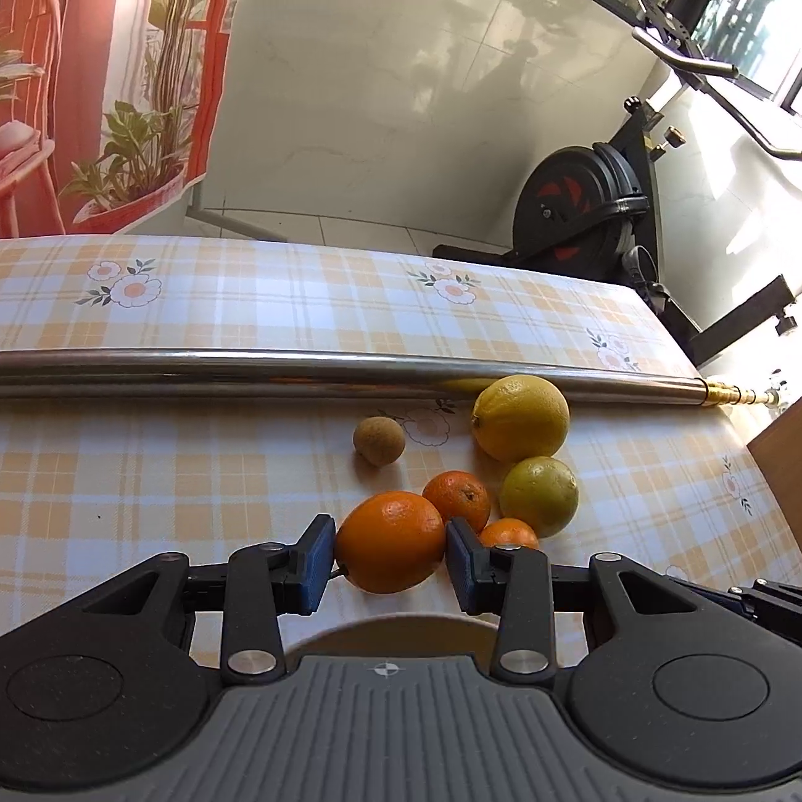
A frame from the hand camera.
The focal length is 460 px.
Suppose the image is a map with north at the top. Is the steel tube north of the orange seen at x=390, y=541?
Yes
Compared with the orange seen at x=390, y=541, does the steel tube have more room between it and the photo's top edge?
No
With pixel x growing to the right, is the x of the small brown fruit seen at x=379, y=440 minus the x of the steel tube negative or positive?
Positive
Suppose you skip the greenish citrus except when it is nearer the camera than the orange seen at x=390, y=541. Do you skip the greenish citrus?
Yes
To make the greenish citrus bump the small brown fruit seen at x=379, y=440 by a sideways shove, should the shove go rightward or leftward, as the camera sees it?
Leftward
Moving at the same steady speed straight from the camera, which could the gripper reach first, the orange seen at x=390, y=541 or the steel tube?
The orange
